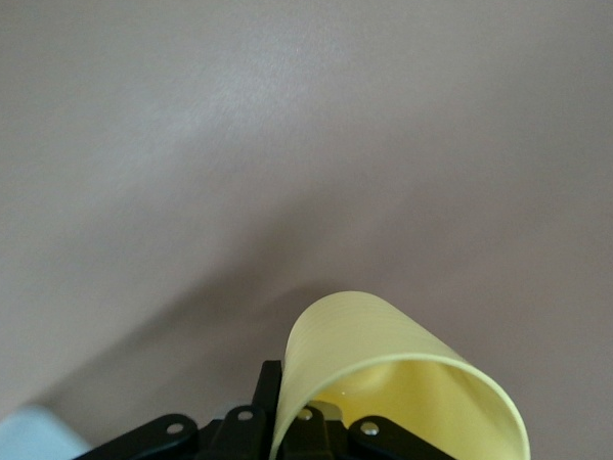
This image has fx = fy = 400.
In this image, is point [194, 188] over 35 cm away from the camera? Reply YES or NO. NO
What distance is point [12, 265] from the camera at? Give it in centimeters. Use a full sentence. In this image, the depth of point [12, 265] is roughly 21.6 cm.
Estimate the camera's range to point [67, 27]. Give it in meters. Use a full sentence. The camera is separated from point [67, 27] by 0.197 m.
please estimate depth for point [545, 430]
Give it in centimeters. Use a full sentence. Relative to the camera, point [545, 430] sits at a depth of 30.0 cm.
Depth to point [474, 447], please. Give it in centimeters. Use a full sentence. The range from the camera to point [474, 447] is 14.8 cm.
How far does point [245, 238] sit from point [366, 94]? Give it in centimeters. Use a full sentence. distance from point [366, 94] to point [245, 238] is roughly 10.8 cm
